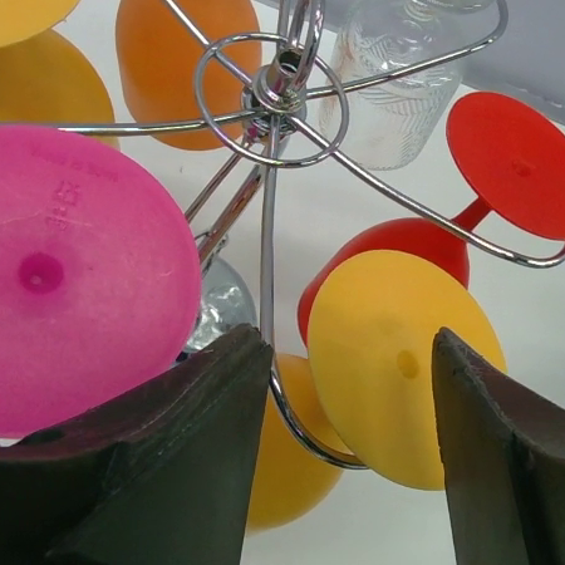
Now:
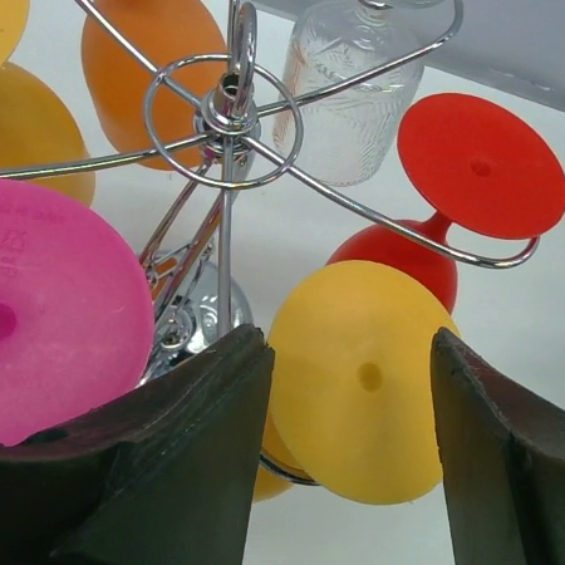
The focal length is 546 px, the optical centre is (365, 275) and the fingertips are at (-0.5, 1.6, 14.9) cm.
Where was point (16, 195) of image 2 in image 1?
[74, 147]
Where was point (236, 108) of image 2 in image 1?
[294, 84]
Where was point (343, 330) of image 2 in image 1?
[379, 315]
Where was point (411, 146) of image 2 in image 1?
[457, 136]
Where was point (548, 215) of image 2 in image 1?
out of view
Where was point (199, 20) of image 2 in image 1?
[242, 8]
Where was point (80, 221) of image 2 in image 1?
[134, 180]
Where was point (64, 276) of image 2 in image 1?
[114, 235]
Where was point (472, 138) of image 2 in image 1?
[513, 137]
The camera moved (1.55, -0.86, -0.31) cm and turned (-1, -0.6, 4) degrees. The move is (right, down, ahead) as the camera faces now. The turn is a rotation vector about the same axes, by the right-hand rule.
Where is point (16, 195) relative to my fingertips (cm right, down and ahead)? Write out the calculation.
Match in image 1: (74, 147)
Lens distortion: small
Corrected for the turn = (74, 147) rotated by (1, 0.6, -4) degrees = (72, 158)
Shift in x = 72 - 16 = 56 px
Pixels from centre = 72 - 365 = -293 px
Depth = (focal length * move right - pixels from centre * move ahead) / shift = (546 * 1.55 - (-293) * (-0.31)) / 56 = (846.3 - 90.83) / 56 = 755.47 / 56 = 13.5 cm
Right of the camera = (x - centre x) * depth / focal length = (16 - 365) * 13.5 / 546 = -8.6 cm
Down from the camera = (y - centre y) * depth / focal length = (195 - 275) * 13.5 / 546 = -2.0 cm
Offset = (right, down, depth) - fingertips = (-8.6, -2.0, 13.5) - (-0.5, 1.6, 14.9) = (-8.1, -3.6, -1.4) cm
Is that point where the fingertips would close? no
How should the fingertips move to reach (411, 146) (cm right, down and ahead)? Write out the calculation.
Match in image 1: (457, 136)
Lens distortion: small
Corrected for the turn = (457, 136) rotated by (1, 0.6, -4) degrees = (453, 119)
Shift in x = 453 - 411 = 42 px
Pixels from centre = 453 - 365 = 88 px
Depth = (focal length * move right - pixels from centre * move ahead) / shift = (546 * 1.55 - 88 * (-0.31)) / 42 = (846.3 - (-27.28)) / 42 = 873.58 / 42 = 20.8 cm
Right of the camera = (x - centre x) * depth / focal length = (411 - 365) * 20.8 / 546 = 1.8 cm
Down from the camera = (y - centre y) * depth / focal length = (146 - 275) * 20.8 / 546 = -4.9 cm
Offset = (right, down, depth) - fingertips = (1.8, -4.9, 20.8) - (-0.5, 1.6, 14.9) = (2.3, -6.5, 5.9) cm
Is that point where the fingertips would close? no
